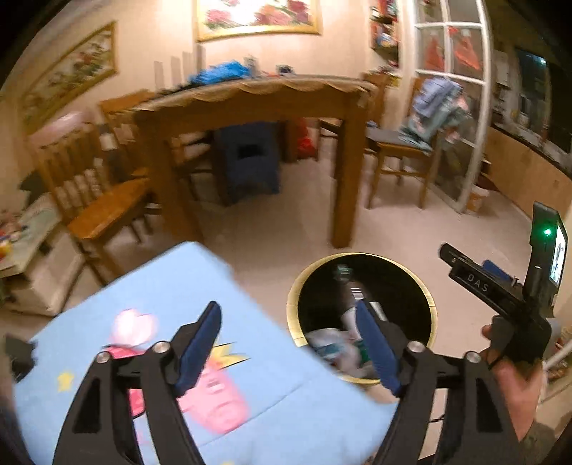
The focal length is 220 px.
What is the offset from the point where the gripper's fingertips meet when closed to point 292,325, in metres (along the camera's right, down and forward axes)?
(0.008, 0.074, 0.163)

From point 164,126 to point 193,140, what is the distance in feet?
2.947

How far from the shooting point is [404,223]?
1179 millimetres

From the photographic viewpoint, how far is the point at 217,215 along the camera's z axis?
133.8cm

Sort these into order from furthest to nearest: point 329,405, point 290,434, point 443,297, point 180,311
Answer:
1. point 443,297
2. point 180,311
3. point 329,405
4. point 290,434

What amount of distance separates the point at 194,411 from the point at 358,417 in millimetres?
178

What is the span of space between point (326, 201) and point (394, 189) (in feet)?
1.941

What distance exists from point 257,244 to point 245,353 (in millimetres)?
888

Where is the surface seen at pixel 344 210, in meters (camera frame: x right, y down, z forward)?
(0.242, -0.155, 0.893)

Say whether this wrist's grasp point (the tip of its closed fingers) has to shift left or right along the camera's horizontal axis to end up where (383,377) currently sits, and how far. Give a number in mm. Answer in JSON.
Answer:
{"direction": "right", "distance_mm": 39}

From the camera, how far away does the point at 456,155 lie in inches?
46.25

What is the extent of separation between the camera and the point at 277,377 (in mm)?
214

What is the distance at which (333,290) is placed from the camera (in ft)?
1.251

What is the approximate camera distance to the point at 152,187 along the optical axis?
0.668m

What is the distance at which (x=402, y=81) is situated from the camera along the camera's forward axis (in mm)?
1290

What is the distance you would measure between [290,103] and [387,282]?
584 mm

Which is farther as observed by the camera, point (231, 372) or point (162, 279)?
point (162, 279)

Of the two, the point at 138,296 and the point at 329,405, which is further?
the point at 138,296

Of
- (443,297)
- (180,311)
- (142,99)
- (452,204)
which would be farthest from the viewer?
(452,204)

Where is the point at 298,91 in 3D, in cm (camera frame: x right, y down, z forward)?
(3.5, -48.5, 55.4)

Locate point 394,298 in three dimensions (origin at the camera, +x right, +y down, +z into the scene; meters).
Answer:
(0.207, 0.099, 0.378)

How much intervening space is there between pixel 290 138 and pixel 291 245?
1186mm

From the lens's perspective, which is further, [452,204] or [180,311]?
[452,204]

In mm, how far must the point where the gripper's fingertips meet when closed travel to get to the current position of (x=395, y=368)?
78

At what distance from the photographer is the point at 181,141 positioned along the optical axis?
4.581 feet

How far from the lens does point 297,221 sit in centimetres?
124.4

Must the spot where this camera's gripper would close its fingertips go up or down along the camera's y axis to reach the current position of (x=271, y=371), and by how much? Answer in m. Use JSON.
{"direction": "down", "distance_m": 0.106}
